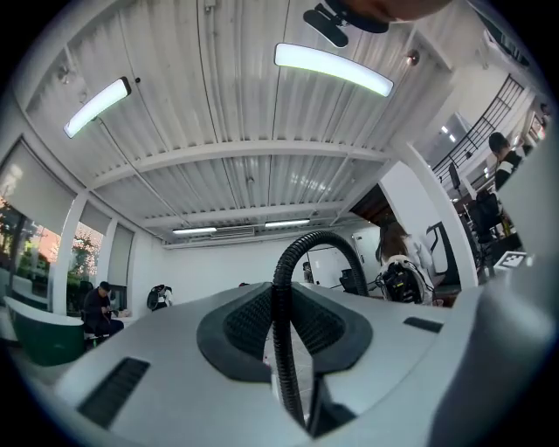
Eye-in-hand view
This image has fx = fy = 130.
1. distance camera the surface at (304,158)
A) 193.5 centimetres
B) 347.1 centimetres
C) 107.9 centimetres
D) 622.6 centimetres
A
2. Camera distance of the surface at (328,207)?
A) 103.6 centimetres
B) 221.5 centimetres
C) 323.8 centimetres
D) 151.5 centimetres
C
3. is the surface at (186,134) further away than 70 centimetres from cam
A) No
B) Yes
B
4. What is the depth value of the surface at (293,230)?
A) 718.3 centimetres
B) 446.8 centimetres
B
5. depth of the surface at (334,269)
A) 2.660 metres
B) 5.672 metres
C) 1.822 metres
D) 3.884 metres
A
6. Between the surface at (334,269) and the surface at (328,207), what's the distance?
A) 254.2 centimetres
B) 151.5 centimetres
B
